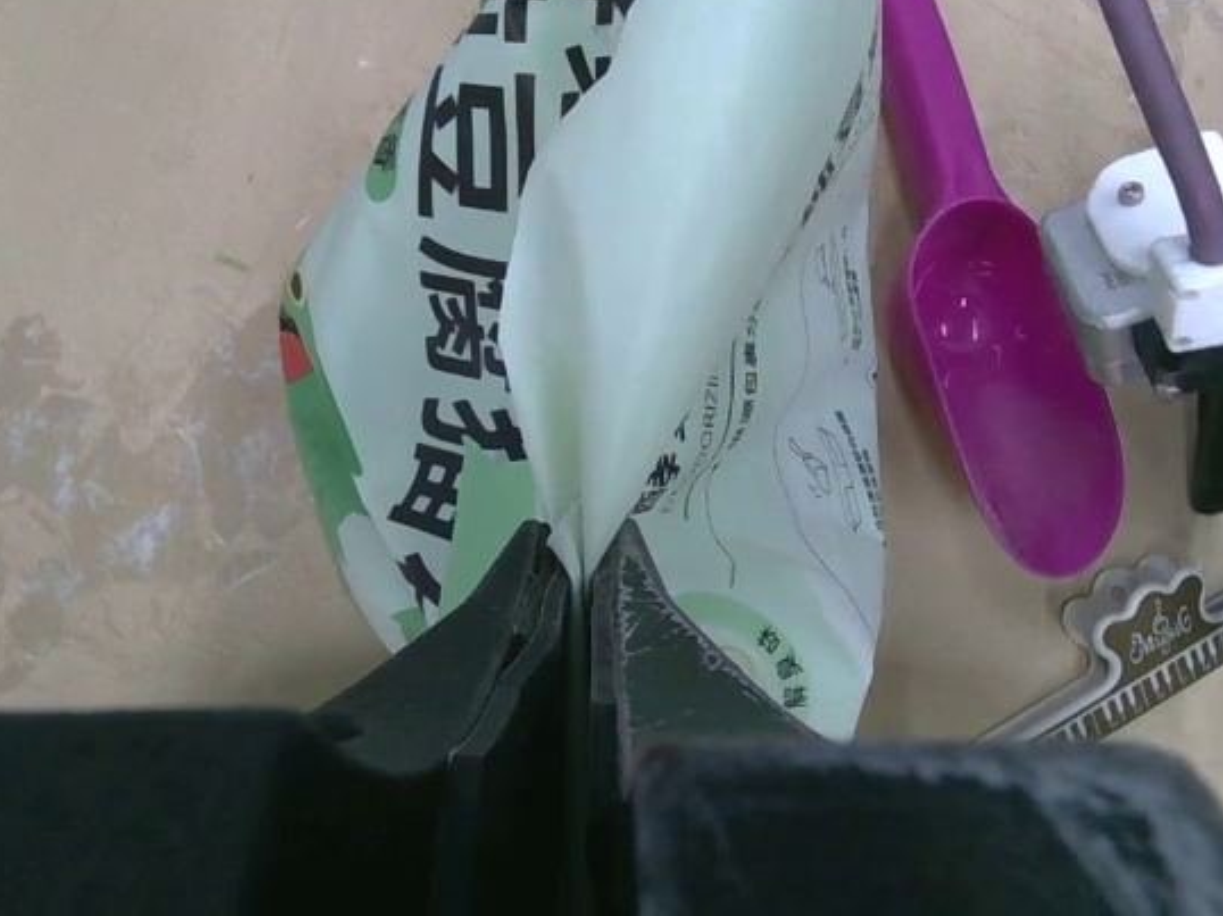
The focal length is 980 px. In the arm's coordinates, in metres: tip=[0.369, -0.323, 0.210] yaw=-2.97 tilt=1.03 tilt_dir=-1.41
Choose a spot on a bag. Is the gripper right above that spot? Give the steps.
Bag: pixel (578, 330)
Where the gripper would land: (603, 561)
Error right in the image ≈ -0.001 m
Error up in the image ≈ 0.028 m
Image right, in the arm's axes = (cos(yaw), sin(yaw)) = (cos(-2.97), sin(-2.97)) = (-0.985, -0.171)
Image up, in the arm's axes = (-sin(yaw), cos(yaw)) = (0.171, -0.985)
Move = error right × image right + error up × image up = -0.001 × (-0.985, -0.171) + 0.028 × (0.171, -0.985) = (0.006, -0.027) m
New position = tip + move = (0.369, -0.323) + (0.006, -0.027) = (0.375, -0.350) m
Length of the move = √(0.006² + (-0.027)²) = 0.028 m
Lined up (within 0.02 m)? 0.028 ≥ 0.02, so no
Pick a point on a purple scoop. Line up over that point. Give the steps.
Purple scoop: pixel (980, 326)
Where the gripper would land: (603, 561)
Error right in the image ≈ 0.130 m
Error up in the image ≈ 0.080 m
Image right, in the arm's axes = (cos(yaw), sin(yaw)) = (cos(-2.97), sin(-2.97)) = (-0.985, -0.171)
Image up, in the arm's axes = (-sin(yaw), cos(yaw)) = (0.171, -0.985)
Move = error right × image right + error up × image up = 0.130 × (-0.985, -0.171) + 0.080 × (0.171, -0.985) = (-0.114, -0.101) m
New position = tip + move = (0.369, -0.323) + (-0.114, -0.101) = (0.255, -0.424) m
Length of the move = √((-0.114)² + (-0.101)²) = 0.152 m
Lined up before the move (within 0.02 m)? 0.152 ≥ 0.02, so no
